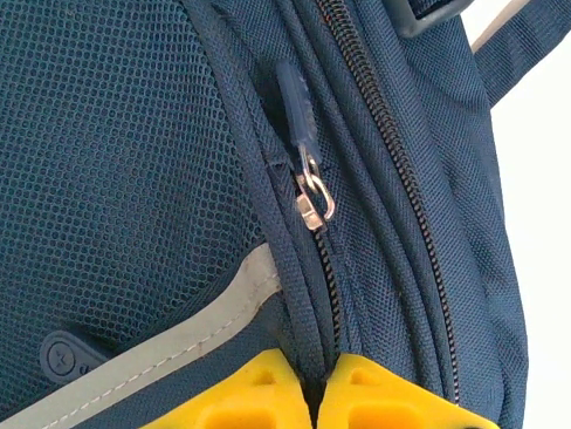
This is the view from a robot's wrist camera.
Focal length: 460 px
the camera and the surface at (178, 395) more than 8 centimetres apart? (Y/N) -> Y
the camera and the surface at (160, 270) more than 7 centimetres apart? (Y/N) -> Y
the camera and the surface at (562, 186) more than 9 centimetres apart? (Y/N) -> Y
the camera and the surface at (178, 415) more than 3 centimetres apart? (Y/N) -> Y
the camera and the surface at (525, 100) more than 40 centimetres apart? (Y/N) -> N
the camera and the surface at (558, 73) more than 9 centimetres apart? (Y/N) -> Y
